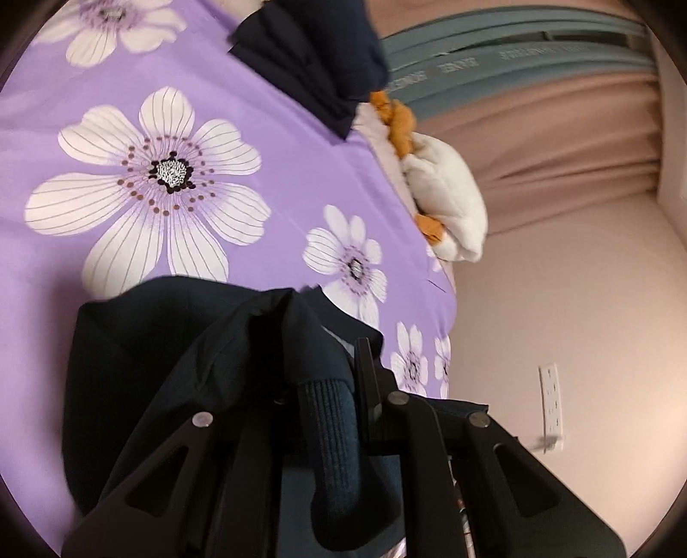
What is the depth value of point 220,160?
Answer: Approximately 249 mm.
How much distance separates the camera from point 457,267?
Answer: Looks like 1550 mm.
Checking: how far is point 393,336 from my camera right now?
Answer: I'd estimate 534 mm.
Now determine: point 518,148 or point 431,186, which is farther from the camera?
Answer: Looks like point 518,148.
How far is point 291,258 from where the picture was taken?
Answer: Approximately 323 mm.
